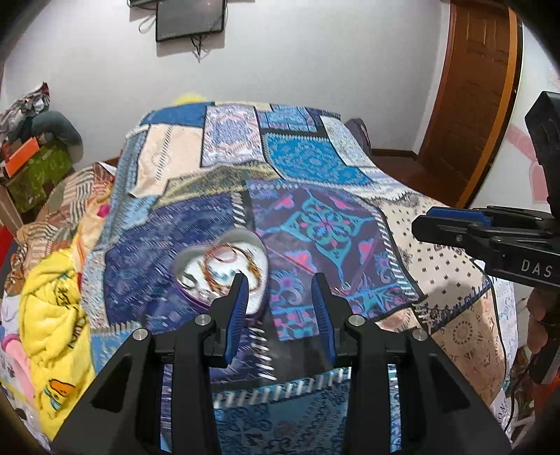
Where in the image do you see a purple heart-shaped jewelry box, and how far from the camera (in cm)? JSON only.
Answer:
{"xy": [224, 269], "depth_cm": 20.7}

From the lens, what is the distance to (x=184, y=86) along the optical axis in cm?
102.6

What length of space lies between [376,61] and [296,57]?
64.7cm

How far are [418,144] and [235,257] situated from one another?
91.70 inches

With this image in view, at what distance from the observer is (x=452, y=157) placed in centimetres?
137.8

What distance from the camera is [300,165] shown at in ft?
1.761

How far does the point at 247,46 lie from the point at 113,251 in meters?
1.331

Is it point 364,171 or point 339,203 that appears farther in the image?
point 364,171

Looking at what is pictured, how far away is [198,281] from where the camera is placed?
0.627 feet

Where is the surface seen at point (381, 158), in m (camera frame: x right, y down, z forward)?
(0.946, -0.629, 1.801)

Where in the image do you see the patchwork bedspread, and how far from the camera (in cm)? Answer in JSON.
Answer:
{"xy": [315, 224], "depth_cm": 27.8}

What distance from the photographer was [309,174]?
1.619 feet

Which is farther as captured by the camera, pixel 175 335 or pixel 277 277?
pixel 277 277

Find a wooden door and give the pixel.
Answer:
(469, 98)

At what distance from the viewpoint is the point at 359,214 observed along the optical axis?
1.005 ft

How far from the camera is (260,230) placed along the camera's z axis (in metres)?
0.267

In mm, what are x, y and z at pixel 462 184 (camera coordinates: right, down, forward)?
(1521, -346, 1301)

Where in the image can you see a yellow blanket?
(48, 315)

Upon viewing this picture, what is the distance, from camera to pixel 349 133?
70.3 cm

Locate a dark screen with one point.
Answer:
(190, 17)

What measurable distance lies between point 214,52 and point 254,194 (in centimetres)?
121.8

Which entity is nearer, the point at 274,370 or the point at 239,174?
the point at 274,370
